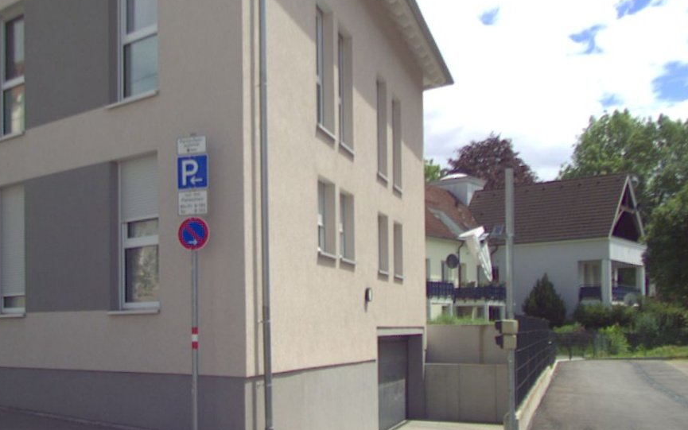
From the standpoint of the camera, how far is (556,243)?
54086mm

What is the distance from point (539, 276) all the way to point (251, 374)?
47169 millimetres

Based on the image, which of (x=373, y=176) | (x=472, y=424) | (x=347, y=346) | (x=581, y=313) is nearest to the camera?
(x=347, y=346)

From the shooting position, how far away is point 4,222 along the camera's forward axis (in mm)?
12824

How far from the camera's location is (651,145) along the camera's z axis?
70552 mm

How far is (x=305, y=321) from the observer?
11.7 m

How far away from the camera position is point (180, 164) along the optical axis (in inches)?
387

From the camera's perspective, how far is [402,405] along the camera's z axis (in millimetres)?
20552

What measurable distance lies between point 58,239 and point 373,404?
23.6ft

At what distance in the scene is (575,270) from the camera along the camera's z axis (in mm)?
53412

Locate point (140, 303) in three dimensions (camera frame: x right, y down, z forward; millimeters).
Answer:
(-2856, 1188, 10837)

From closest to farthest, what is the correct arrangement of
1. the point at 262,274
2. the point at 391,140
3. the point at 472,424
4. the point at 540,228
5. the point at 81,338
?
the point at 262,274
the point at 81,338
the point at 391,140
the point at 472,424
the point at 540,228

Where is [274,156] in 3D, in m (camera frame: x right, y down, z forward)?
(-0.95, -0.76, 10.85)

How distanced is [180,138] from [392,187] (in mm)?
9046

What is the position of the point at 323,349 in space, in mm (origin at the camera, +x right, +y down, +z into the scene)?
(-328, 2069, 12545)

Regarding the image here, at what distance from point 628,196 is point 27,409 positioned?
51.5m

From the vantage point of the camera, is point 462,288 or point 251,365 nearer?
point 251,365

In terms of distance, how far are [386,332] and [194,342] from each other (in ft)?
26.8

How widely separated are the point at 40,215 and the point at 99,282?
1822mm

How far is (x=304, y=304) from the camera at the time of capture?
1175 centimetres

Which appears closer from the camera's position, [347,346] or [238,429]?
[238,429]

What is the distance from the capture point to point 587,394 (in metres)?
16.3

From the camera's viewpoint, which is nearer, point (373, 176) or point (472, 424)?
point (373, 176)
